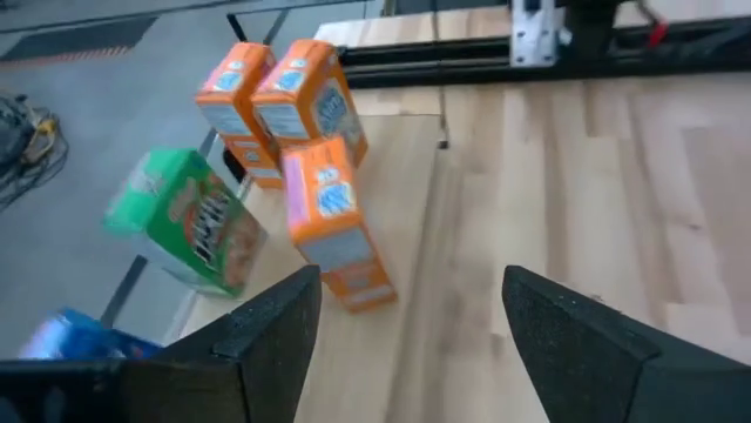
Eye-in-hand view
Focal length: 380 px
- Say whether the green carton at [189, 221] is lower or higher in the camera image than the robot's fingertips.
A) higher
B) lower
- A
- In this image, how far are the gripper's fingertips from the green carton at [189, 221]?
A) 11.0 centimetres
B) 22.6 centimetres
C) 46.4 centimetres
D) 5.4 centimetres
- B
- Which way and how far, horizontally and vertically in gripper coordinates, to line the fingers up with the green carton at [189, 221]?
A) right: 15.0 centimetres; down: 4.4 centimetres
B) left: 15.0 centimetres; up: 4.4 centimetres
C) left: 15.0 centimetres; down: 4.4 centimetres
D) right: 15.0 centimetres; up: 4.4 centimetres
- C
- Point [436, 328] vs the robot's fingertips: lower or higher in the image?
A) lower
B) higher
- A
